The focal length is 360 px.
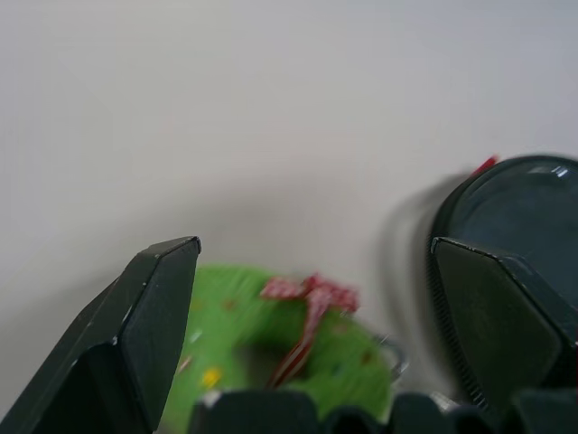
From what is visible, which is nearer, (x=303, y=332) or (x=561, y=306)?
(x=561, y=306)

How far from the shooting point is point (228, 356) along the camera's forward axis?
0.12m

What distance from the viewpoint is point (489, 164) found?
18.5 cm

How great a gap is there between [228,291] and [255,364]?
0.03 metres

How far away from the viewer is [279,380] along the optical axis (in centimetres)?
11.9

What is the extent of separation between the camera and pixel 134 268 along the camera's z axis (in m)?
0.07

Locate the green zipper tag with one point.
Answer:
[270, 353]

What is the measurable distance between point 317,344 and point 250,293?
0.03 meters

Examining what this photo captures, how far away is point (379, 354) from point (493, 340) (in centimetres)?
5.9

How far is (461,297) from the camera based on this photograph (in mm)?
88

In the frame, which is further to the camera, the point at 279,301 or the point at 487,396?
the point at 279,301

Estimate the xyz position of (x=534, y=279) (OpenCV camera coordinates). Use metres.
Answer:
(0.050, 0.012, 0.072)

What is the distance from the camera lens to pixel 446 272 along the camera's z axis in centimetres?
9.8

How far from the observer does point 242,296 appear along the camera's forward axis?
0.13 meters

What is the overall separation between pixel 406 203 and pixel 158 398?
5.49 inches

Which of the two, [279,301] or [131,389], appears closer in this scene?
[131,389]

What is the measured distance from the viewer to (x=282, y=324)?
12.5cm

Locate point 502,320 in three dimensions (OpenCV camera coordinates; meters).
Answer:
(0.042, 0.020, 0.070)
